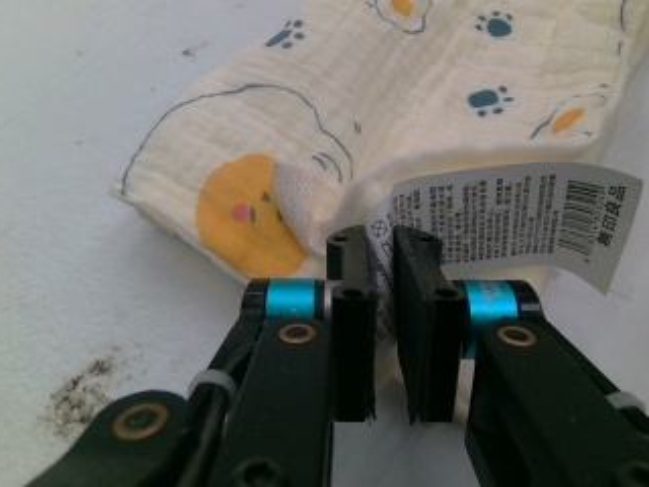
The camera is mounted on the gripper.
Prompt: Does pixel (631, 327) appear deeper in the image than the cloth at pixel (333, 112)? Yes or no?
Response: No.

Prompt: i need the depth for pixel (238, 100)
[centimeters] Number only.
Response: 15.0

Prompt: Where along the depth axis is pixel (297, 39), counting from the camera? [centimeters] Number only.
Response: 16.3

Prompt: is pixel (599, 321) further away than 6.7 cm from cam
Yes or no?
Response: Yes.

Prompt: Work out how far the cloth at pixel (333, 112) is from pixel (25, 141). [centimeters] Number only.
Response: 13.4

